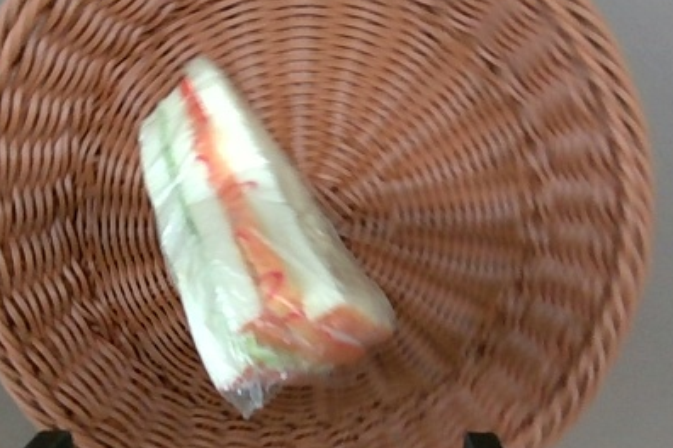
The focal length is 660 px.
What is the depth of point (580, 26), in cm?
25.6
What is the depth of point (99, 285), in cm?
32.1
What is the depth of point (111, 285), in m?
0.321
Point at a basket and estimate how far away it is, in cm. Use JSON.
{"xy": [505, 155], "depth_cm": 30.6}
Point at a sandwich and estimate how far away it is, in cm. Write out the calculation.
Location: (255, 240)
Edges: (173, 282), (305, 188)
Apparent span = sqrt((305 - 173)^2 + (282 - 188)^2) = 162 px
Real span: about 5.8 cm
Distance from the camera = focal length * real span / apparent span = 660 * 5.8 / 162 = 23.6 cm
